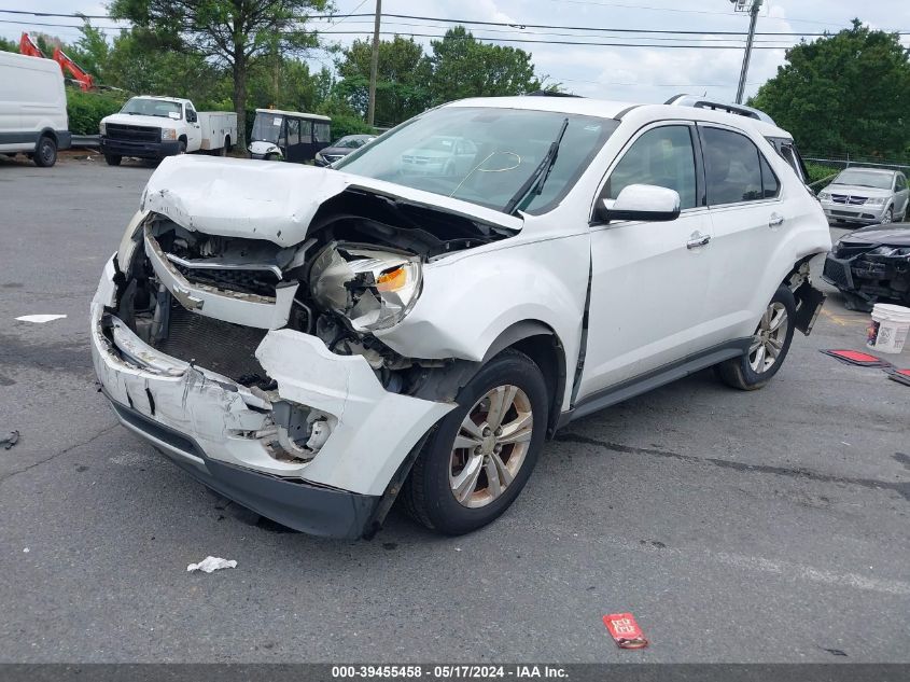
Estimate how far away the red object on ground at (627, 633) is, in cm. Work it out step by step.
Edge pixels: (614, 613), (635, 649)
True size ≈ 15.2 cm
Size in the image = √((635 − 614)² + (649 − 613)²) = 42 px
Focal length ≈ 780 px
Distance from the camera = focal length × true size / size in the image = 780 × 15.2 / 42 = 282.3 cm
